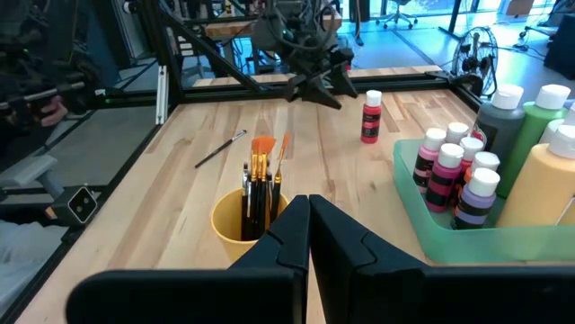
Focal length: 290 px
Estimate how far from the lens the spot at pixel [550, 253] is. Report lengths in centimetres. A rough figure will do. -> 33 centimeters
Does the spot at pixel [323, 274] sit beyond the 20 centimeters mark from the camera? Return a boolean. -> False
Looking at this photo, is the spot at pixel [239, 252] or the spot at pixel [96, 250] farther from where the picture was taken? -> The spot at pixel [96, 250]
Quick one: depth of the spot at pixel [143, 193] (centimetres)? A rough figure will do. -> 50 centimeters
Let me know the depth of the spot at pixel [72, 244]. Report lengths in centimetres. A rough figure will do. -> 41 centimeters
